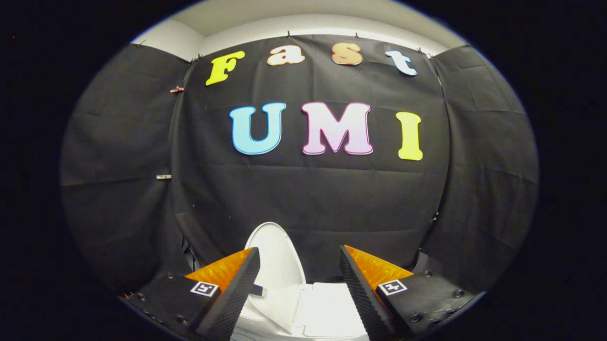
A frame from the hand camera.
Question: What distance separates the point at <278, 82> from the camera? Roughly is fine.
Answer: The point at <278, 82> sits about 84 centimetres away.

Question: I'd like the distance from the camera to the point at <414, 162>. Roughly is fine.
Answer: Depth: 78 centimetres.

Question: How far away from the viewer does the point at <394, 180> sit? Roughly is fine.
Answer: 80 centimetres, roughly.

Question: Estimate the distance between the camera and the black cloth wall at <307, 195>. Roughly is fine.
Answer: Approximately 84 centimetres.

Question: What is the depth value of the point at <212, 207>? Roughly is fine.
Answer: That's 88 centimetres.

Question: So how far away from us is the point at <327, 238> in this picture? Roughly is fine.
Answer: It's roughly 84 centimetres from the lens.

